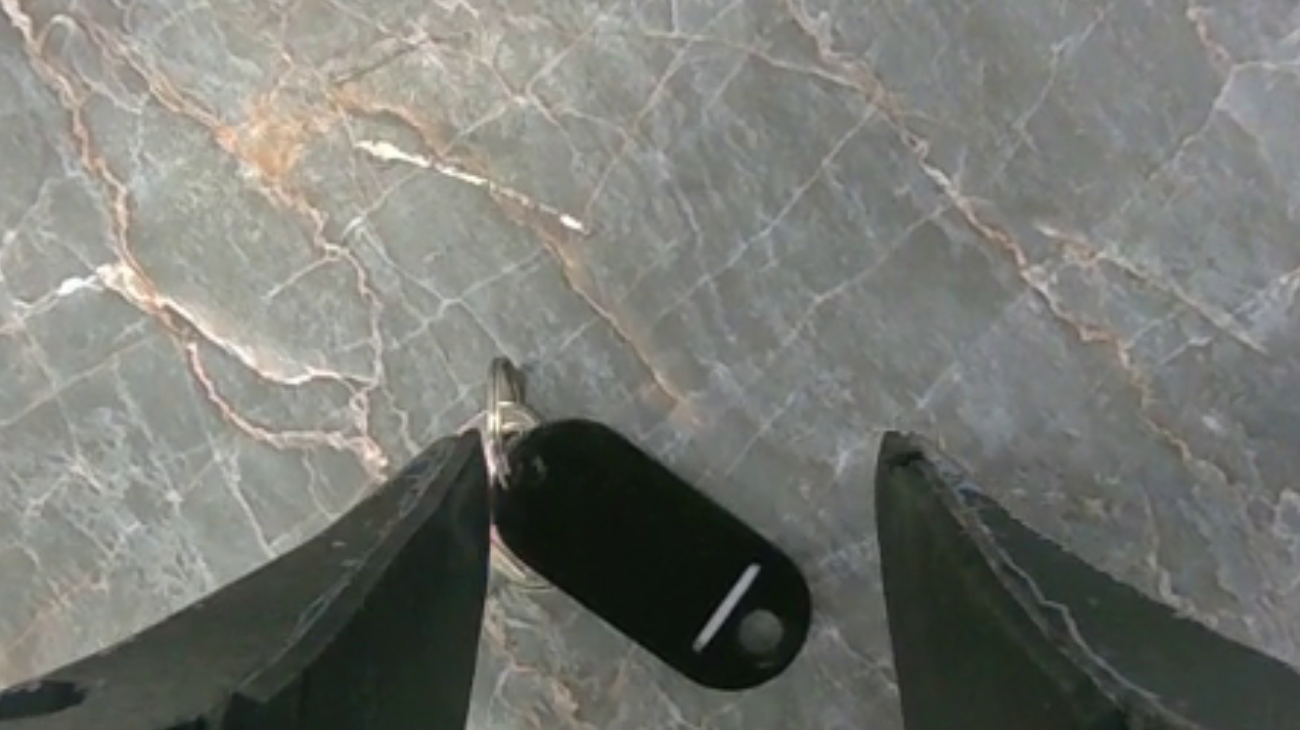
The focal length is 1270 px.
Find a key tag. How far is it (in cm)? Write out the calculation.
Pixel: (603, 520)
Edges: (488, 455), (794, 658)
Apparent span = √((794 - 488)² + (658 - 455)²) = 367 px
True span ≈ 5.1 cm
Depth = focal length × true span / apparent span = 1270 × 5.1 / 367 = 17.6 cm
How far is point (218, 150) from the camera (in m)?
0.175
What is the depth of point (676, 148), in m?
0.176
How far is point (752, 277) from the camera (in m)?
0.176
